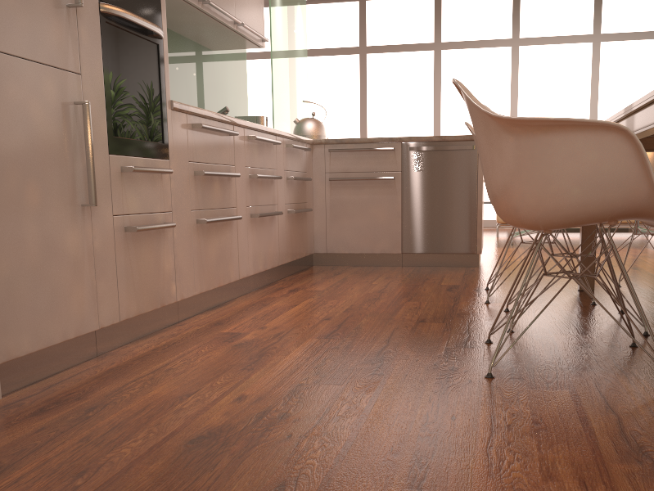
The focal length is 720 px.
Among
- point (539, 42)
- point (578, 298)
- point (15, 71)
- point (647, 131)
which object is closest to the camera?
point (15, 71)

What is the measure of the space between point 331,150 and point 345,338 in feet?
8.86

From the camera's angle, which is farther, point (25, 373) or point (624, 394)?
point (25, 373)

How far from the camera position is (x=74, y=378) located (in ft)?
6.92

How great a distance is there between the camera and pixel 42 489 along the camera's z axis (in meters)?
1.30

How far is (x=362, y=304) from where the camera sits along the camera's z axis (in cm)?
341

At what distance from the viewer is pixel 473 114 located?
214 cm

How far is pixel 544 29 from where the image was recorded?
9.64m

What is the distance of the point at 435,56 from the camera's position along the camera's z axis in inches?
393

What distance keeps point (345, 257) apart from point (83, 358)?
307 cm

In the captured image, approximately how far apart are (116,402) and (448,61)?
29.1 ft

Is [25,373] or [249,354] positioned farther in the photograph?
[249,354]

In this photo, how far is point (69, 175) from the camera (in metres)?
2.25

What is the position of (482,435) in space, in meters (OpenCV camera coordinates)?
(0.34, 0.41, 1.54)

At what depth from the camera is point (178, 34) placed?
473 centimetres

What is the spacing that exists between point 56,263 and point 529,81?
8.61 m

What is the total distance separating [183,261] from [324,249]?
227cm

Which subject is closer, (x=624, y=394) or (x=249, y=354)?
(x=624, y=394)

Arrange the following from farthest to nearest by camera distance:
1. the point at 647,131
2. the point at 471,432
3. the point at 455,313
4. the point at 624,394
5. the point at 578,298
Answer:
1. the point at 578,298
2. the point at 455,313
3. the point at 647,131
4. the point at 624,394
5. the point at 471,432

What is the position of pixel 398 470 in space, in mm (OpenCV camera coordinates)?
(136, 431, 1352)

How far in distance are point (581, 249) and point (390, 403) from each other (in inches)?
90.4

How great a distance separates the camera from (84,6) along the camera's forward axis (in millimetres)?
2365

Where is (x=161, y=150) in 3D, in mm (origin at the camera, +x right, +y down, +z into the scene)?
(-641, -366, 2872)
